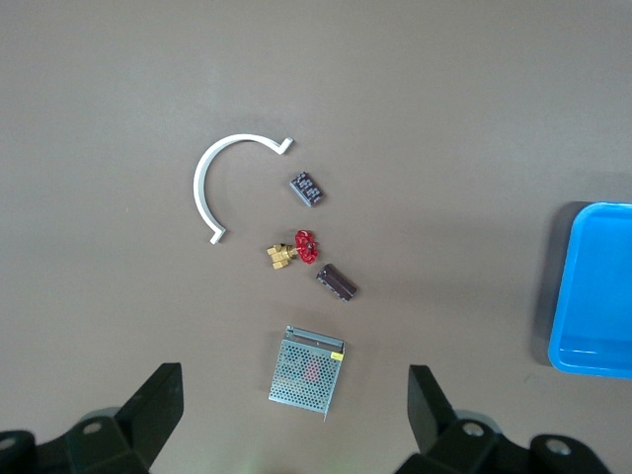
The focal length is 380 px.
* **Fingers up or down in cam image for the red valve @ (306, 244):** Up.
* **viewer distance to the red valve @ (306, 244):** 57 cm.
